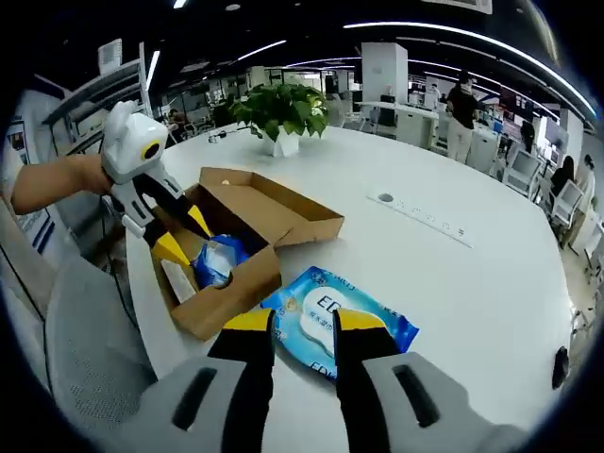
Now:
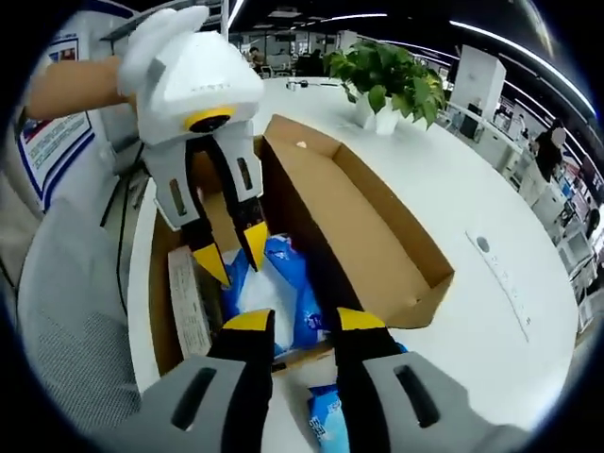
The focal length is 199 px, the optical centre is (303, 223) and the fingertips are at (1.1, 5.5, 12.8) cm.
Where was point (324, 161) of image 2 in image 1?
[244, 188]
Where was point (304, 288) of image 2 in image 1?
[240, 253]
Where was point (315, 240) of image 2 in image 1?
[244, 229]
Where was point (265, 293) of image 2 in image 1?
[221, 263]
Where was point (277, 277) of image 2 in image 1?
[227, 253]
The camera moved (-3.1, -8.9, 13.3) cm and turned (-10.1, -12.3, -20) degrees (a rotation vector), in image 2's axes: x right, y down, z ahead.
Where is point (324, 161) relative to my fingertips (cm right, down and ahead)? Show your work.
Match in image 1: (244, 188)
Lens distortion: small
Corrected for the turn = (244, 188) rotated by (10.1, 12.3, 20) degrees = (307, 141)
Shift in y = 141 - 161 = -20 px
Pixels from centre = 141 - 223 = -82 px
Depth = (focal length * move down - pixels from centre * move ahead) / shift = (199 * (-8.9) - (-82) * 13.3) / (-20) = (-1771.1 - (-1090.6)) / (-20) = -680.5 / (-20) = 34.0 cm
Right of the camera ≈ 3.7 cm
Down from the camera ≈ -10.9 cm
Offset = (right, down, depth) - fingertips = (3.7, -10.9, 34.0) - (1.1, 5.5, 12.8) = (2.6, -16.4, 21.2) cm
If I closed now, would that point be between the fingertips? no
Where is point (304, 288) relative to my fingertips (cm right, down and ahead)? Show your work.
Match in image 1: (240, 253)
Lens distortion: small
Corrected for the turn = (240, 253) rotated by (10.1, 12.3, 20) degrees = (284, 203)
Shift in y = 203 - 288 = -85 px
Pixels from centre = 203 - 223 = -20 px
Depth = (focal length * move down - pixels from centre * move ahead) / shift = (199 * (-8.9) - (-20) * 13.3) / (-85) = (-1771.1 - (-266)) / (-85) = -1505.1 / (-85) = 17.7 cm
Right of the camera ≈ 0.1 cm
Down from the camera ≈ 6.0 cm
Offset = (right, down, depth) - fingertips = (0.1, 6.0, 17.7) - (1.1, 5.5, 12.8) = (-1.0, 0.5, 4.9) cm
If I closed now, would that point be between the fingertips? no
